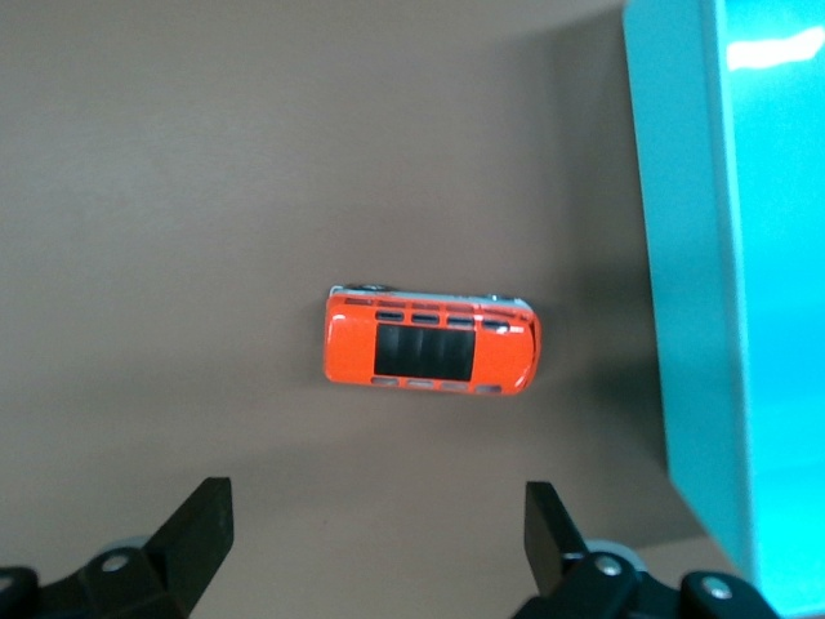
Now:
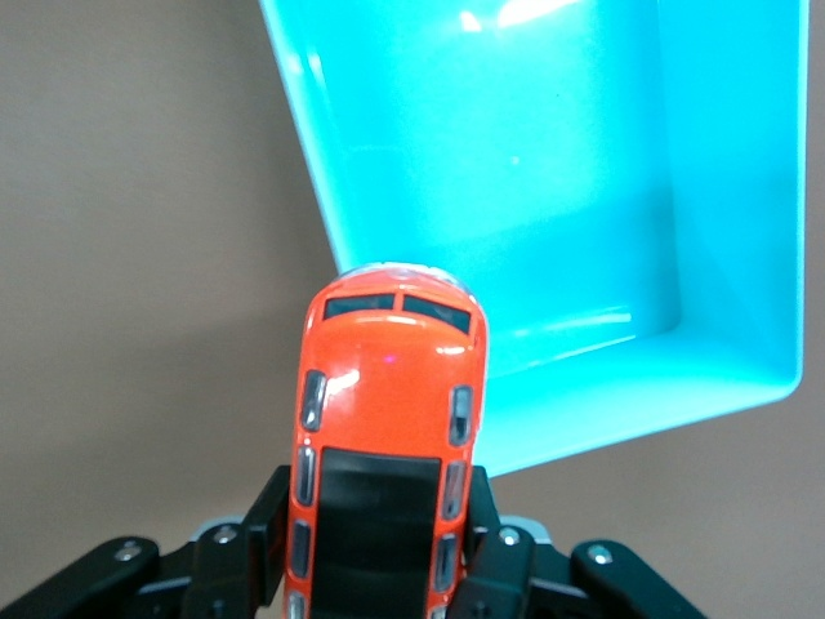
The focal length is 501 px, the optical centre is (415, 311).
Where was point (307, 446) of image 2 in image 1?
moved
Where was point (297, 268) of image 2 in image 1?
[576, 330]
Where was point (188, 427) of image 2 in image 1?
[427, 496]
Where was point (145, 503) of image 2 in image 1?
[362, 577]
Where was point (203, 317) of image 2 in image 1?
hidden
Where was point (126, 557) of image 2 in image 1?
on the gripper
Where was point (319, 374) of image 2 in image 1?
moved
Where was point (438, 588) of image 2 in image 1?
moved
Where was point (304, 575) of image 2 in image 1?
moved
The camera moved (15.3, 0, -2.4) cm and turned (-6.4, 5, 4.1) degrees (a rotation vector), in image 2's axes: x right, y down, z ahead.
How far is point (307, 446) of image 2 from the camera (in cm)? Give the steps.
Same point in image 1: it moved, so can't triangulate
Depth ≈ 11.6 cm
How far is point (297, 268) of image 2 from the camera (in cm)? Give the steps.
Same point in image 1: (576, 330)
Lens distortion: small
With the camera's turn undone = (576, 330) rotated by (6.4, -5, -4.1) degrees = (528, 264)
Shift in x = 528 - 297 = 231 px
Pixels from centre = 528 - 415 = 113 px
Depth = (focal length * move right - pixels from centre * move ahead) / shift = (501 * 15.3 - 113 * (-2.4)) / 231 = (7665.3 - (-271.2)) / 231 = 7936.5 / 231 = 34.4 cm
